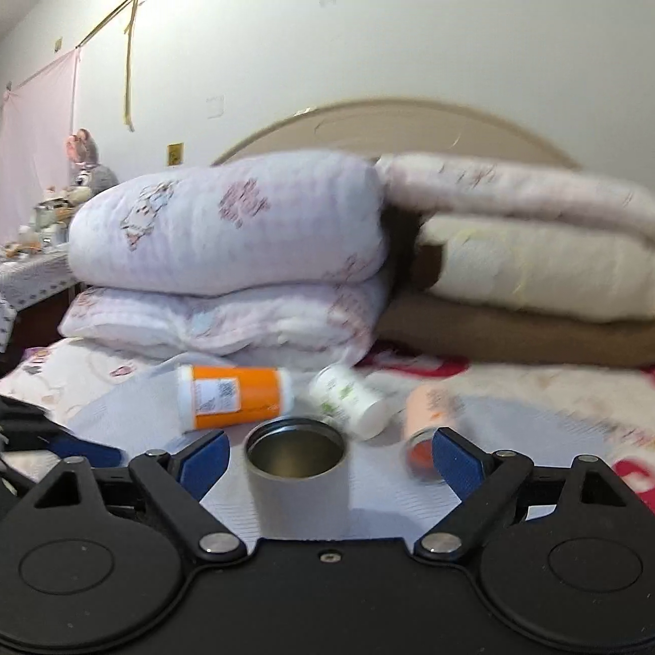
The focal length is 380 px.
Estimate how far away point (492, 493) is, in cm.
7.4
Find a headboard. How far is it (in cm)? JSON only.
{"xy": [369, 128], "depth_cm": 88.9}
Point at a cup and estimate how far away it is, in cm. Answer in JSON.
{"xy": [296, 460], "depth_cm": 26.6}
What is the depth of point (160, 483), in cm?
7.7
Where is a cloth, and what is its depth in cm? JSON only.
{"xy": [279, 217], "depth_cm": 50.1}
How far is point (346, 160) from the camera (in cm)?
49.8
